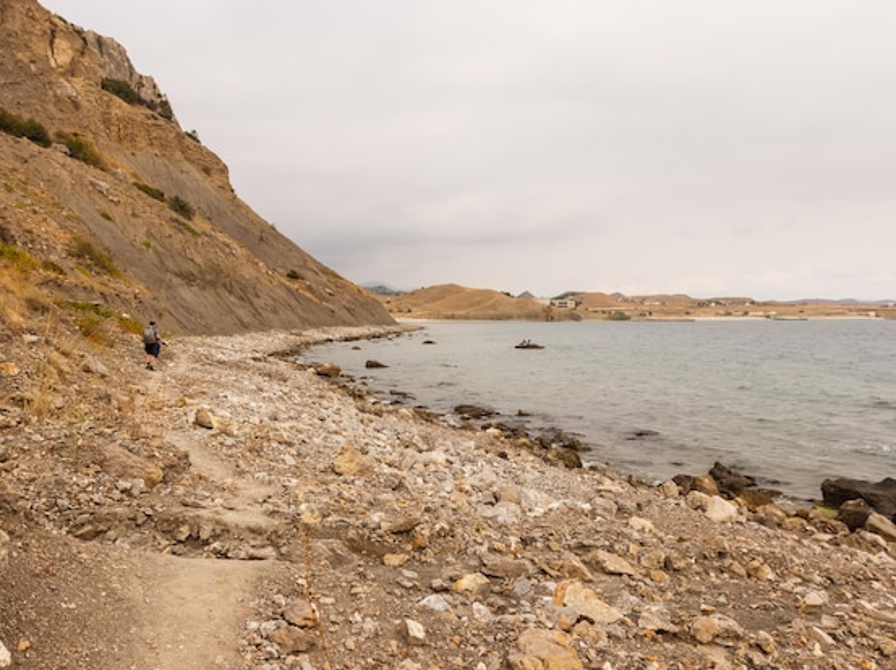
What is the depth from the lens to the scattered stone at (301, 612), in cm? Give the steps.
Edges: (282, 615), (317, 615)
Physical span across the view ≈ 36.2 cm
Apparent span = 317 − 282 = 35 px
Focal length ≈ 550 px
Depth = focal length × physical span / apparent span = 550 × 36.2 / 35 = 568.9 cm
